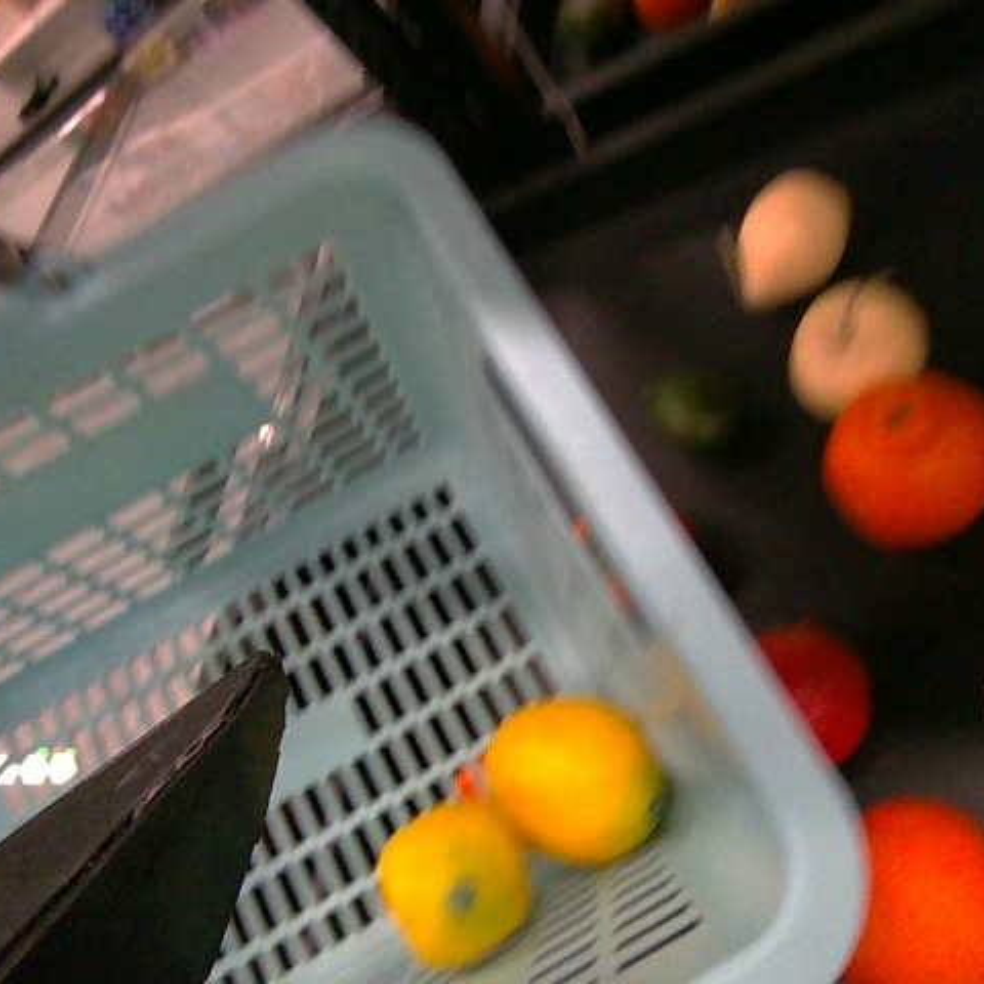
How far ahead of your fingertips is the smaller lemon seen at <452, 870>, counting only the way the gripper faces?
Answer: 4.7 inches.
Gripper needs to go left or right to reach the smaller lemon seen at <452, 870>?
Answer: Left.
